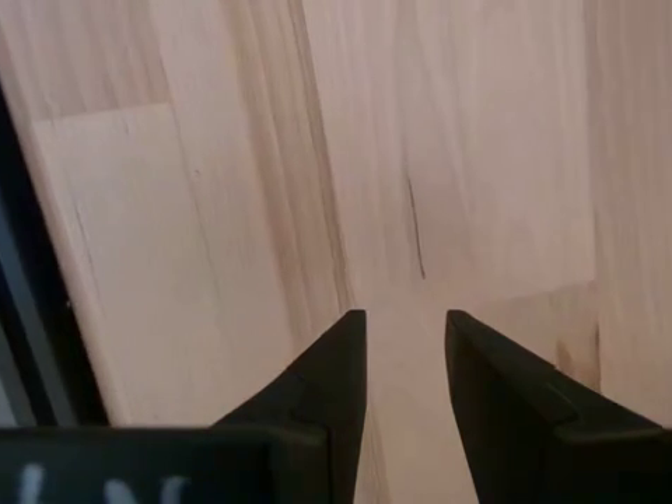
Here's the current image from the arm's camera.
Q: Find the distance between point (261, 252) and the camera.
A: 16 centimetres.
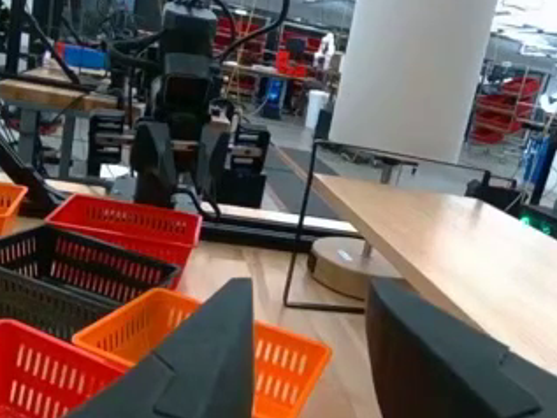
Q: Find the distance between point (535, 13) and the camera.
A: 365 centimetres.
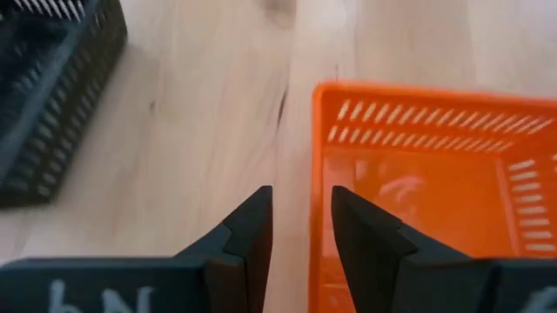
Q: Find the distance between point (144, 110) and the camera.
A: 19 centimetres.
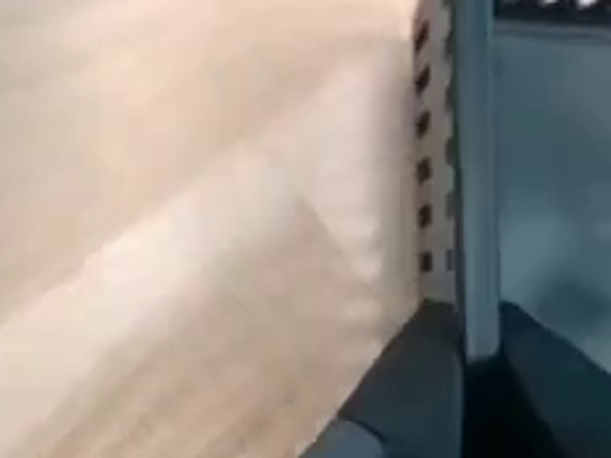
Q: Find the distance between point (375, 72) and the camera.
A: 14 centimetres.
